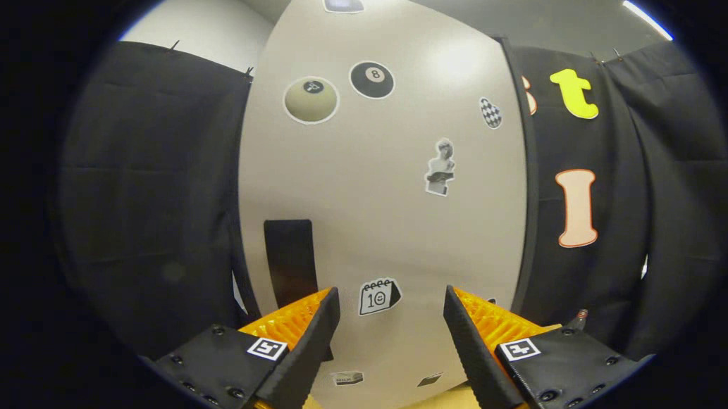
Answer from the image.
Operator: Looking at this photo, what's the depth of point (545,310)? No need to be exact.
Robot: Roughly 22 inches
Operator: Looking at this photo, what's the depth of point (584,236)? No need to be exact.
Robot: Roughly 20 inches
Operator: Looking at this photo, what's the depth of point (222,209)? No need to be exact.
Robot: Roughly 36 inches
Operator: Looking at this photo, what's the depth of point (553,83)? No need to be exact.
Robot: Roughly 21 inches
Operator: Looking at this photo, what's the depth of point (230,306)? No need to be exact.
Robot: Roughly 32 inches
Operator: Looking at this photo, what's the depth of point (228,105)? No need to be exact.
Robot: Roughly 36 inches
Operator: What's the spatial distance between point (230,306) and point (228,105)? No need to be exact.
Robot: Roughly 43 inches
